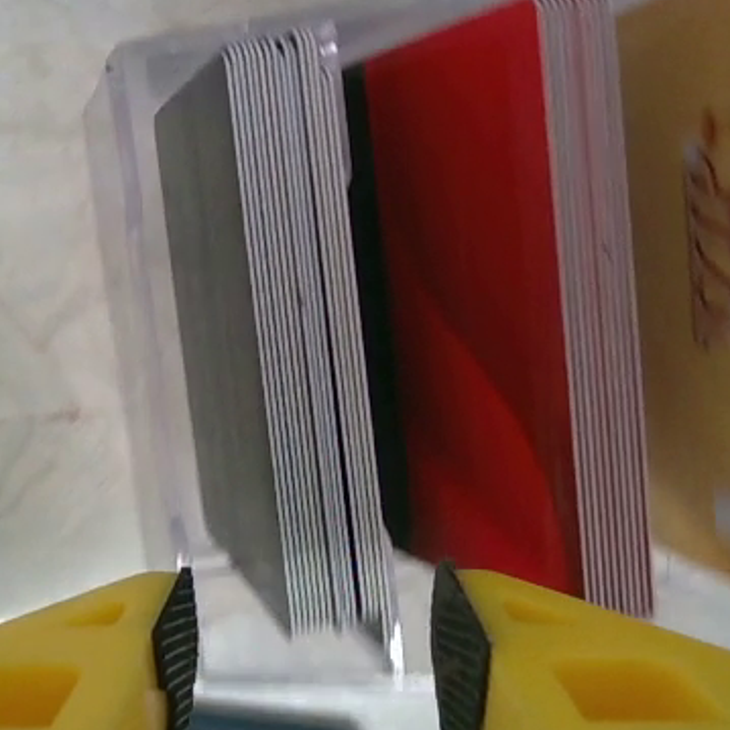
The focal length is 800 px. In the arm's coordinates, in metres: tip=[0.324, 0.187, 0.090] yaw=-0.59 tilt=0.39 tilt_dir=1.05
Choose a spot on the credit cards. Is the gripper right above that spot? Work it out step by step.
Credit cards: pixel (472, 373)
Spot straight below the gripper: (315, 545)
Error right in the image ≈ 0.024 m
Error up in the image ≈ 0.024 m
Image right, in the arm's axes = (cos(yaw), sin(yaw)) = (cos(-0.59), sin(-0.59)) = (0.831, -0.556)
Image up, in the arm's axes = (-sin(yaw), cos(yaw)) = (0.556, 0.831)
Move = error right * image right + error up * image up = 0.024 * (0.831, -0.556) + 0.024 * (0.556, 0.831) = (0.033, 0.007) m
Target = tip + move = (0.324, 0.187) + (0.033, 0.007) = (0.357, 0.194) m
Length of the move = sqrt(0.033^2 + 0.007^2) = 0.034 m
Lined up (within 0.02 m)? 0.034 >= 0.02, so no
